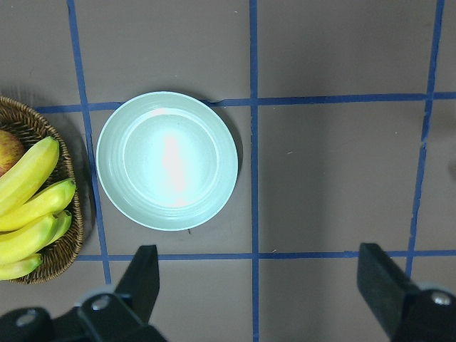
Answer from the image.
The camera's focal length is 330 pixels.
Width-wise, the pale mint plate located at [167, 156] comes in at 194 mm.
